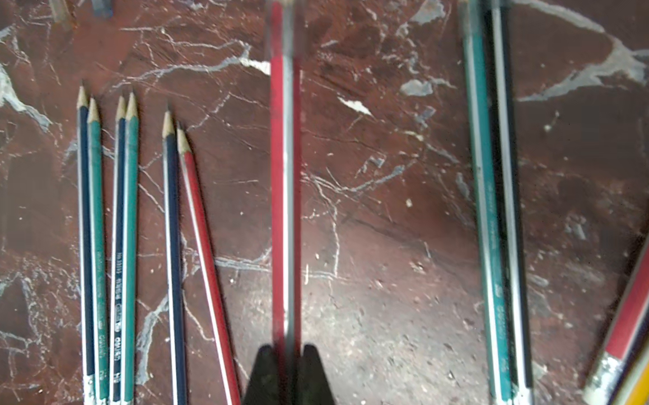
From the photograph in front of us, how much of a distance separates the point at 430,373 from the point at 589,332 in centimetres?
6.2

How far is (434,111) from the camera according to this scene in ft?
0.550

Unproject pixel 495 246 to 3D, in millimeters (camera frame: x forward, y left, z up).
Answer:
(163, -67, -15)

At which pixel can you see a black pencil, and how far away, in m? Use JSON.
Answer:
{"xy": [510, 168], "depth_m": 0.157}

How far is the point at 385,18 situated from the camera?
16.8 centimetres

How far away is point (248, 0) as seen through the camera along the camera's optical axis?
0.183m

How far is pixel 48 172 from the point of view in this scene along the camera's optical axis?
22.9cm

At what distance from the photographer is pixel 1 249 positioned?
0.808 ft

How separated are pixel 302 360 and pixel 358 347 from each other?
10.2 centimetres

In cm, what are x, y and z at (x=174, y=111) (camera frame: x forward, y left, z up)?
(20.0, 8.4, 4.8)

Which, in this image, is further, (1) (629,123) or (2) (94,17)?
(2) (94,17)

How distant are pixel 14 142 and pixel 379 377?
0.266 m

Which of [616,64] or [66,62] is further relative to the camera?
[66,62]

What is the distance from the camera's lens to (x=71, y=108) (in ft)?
0.721

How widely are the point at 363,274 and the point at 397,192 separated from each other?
1.54 inches

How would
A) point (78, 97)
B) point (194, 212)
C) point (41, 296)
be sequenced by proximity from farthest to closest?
point (41, 296)
point (78, 97)
point (194, 212)

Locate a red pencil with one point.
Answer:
[285, 179]

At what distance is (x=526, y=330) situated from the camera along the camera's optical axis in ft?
0.540

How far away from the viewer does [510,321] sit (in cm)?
16.6
